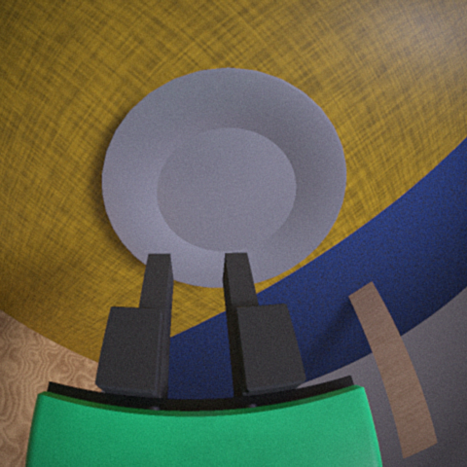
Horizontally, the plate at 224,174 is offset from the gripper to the right.
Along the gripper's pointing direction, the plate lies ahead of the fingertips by 10.5 cm.
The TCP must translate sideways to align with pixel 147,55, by 3.8 cm left.
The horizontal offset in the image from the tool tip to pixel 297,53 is 8.4 cm right.
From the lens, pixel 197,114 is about 17.4 cm away.
